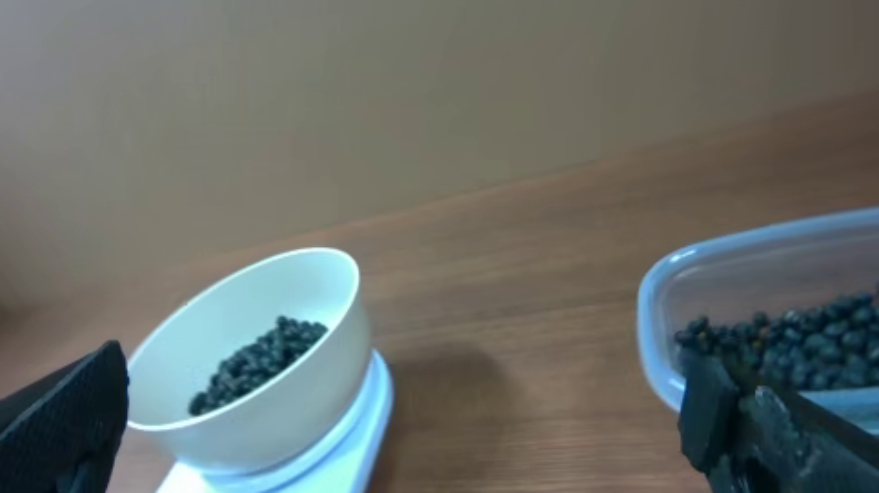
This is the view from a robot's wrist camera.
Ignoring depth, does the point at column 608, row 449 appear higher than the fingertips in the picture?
no
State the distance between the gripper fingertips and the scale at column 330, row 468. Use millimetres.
293 millimetres
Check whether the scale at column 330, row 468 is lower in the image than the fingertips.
yes
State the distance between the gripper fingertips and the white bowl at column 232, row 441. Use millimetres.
261 millimetres
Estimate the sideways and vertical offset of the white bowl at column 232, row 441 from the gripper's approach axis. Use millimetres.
97 millimetres left, 190 millimetres down
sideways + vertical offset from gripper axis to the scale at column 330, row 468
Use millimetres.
51 millimetres left, 234 millimetres down
